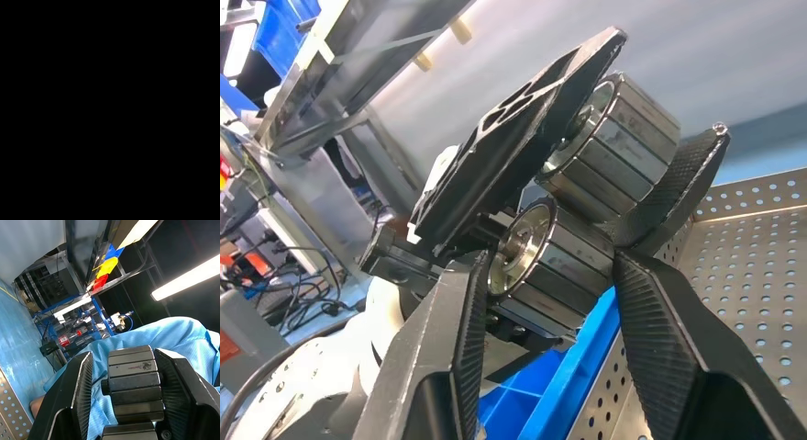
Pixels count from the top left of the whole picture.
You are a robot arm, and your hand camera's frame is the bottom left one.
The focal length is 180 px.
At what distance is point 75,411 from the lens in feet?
0.21

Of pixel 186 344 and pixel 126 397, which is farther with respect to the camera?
pixel 186 344

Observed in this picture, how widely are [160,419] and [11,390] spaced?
1.203 feet

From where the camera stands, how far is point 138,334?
630mm

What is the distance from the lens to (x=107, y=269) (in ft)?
3.32

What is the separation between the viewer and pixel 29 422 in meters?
0.36

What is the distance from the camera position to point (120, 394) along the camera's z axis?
85 millimetres

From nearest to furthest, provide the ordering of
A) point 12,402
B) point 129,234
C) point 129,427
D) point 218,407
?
point 218,407, point 129,427, point 12,402, point 129,234

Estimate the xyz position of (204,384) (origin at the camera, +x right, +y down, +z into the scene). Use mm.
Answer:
(35, 21, 68)

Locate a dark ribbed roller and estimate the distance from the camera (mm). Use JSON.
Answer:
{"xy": [136, 382], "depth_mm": 85}

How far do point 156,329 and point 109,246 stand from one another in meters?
0.38

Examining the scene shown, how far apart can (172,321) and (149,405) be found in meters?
0.61

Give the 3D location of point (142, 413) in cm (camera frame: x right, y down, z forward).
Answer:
(1.5, 4.0, 8.4)

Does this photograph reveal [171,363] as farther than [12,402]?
No

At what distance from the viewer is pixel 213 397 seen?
64 millimetres

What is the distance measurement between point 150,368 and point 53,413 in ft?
0.16

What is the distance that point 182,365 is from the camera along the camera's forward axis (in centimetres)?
7.7

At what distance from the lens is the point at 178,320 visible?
0.65 meters
